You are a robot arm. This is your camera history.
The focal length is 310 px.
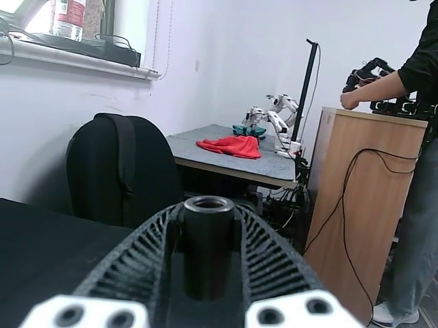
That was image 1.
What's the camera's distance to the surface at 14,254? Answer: Roughly 38.0 centimeters.
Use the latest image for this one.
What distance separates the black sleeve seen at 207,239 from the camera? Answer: Roughly 12.1 centimeters.
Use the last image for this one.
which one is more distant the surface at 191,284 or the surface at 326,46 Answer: The surface at 326,46.
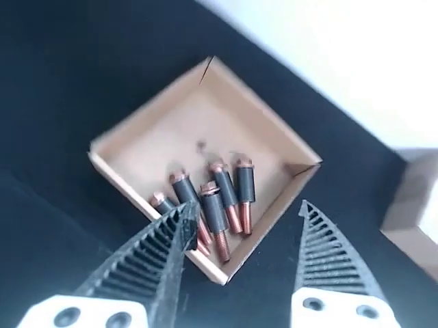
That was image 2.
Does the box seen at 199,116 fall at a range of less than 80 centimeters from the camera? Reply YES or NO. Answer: YES.
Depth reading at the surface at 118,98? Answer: Roughly 33.2 centimeters.
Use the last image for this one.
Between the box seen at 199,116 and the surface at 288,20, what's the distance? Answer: Roughly 15.9 centimeters.
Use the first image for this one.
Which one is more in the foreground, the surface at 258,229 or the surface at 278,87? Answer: The surface at 258,229.
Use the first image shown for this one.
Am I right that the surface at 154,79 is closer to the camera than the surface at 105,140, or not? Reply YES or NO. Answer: NO.
